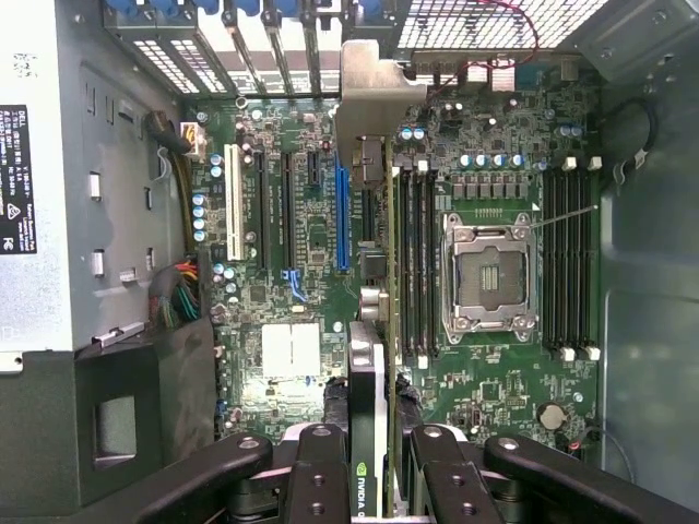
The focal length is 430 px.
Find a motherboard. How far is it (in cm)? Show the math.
Pixel: (496, 299)
Opposite edges: (199, 256), (596, 259)
Apparent size = √((596 − 199)² + (259 − 256)²) = 397 px
Real size ≈ 31.0 cm
Depth = focal length × real size ÷ apparent size = 430 × 31.0 ÷ 397 = 33.6 cm
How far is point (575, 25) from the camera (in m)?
0.267
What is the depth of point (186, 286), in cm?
29.6
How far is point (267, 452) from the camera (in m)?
0.095
